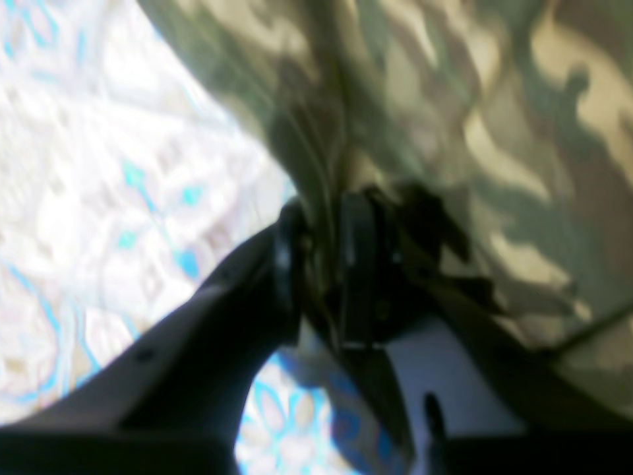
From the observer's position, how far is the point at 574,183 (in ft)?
0.398

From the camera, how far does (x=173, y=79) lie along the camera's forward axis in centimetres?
15.5

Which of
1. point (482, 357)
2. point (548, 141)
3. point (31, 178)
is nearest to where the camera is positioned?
point (482, 357)

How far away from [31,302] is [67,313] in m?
0.023

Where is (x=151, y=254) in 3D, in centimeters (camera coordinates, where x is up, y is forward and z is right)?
(-0.8, 17.2, -7.6)

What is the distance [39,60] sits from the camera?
0.562 feet

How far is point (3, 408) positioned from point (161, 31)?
0.224 m

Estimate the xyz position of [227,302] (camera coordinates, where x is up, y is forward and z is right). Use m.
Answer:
(-0.014, 0.078, -0.019)

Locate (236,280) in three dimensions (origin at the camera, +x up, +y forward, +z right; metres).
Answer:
(-0.010, 0.085, -0.019)

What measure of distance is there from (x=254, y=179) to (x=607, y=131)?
131mm

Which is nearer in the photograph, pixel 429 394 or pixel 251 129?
pixel 429 394

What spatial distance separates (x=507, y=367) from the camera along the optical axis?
2.31 inches

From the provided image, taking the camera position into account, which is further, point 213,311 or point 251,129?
point 251,129

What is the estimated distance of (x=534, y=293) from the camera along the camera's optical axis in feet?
0.433

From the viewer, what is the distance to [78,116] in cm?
17.0

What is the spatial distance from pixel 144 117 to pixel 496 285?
6.42 inches

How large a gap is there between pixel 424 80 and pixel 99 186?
15.1cm

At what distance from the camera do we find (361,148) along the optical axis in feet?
0.442

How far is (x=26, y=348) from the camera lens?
20.0cm

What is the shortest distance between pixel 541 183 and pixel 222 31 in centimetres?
13.0

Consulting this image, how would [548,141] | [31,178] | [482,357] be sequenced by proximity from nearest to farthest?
[482,357], [548,141], [31,178]

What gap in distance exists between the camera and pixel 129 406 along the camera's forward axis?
52 millimetres

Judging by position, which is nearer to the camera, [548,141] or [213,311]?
[213,311]
